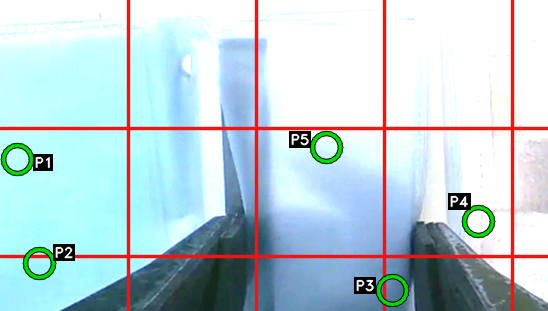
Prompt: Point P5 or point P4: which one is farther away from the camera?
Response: Point P4.

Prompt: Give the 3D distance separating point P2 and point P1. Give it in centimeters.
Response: 2.8 cm.

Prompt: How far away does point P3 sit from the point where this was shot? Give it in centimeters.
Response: 14.8 cm.

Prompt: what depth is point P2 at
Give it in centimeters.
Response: 16.8 cm.

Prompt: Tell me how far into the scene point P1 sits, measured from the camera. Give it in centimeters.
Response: 16.3 cm.

